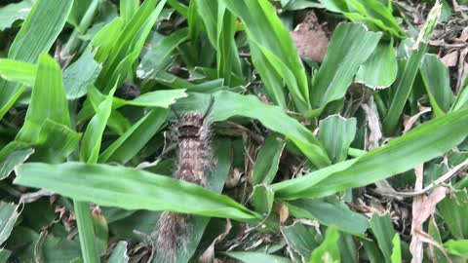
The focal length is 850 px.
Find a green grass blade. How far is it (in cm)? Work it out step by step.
Pixel: (124, 189)
Edges: (17, 169), (256, 214)
Size in the image = sqrt((256 - 17)^2 + (214 - 169)^2) = 243 px
Physical size ≈ 7.0 cm
Depth = focal length * physical size / size in the image = 850 * 7.0 / 243 = 24.5 cm
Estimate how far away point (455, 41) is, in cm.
31.1
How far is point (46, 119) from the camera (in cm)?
25.5
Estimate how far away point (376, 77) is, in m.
0.286
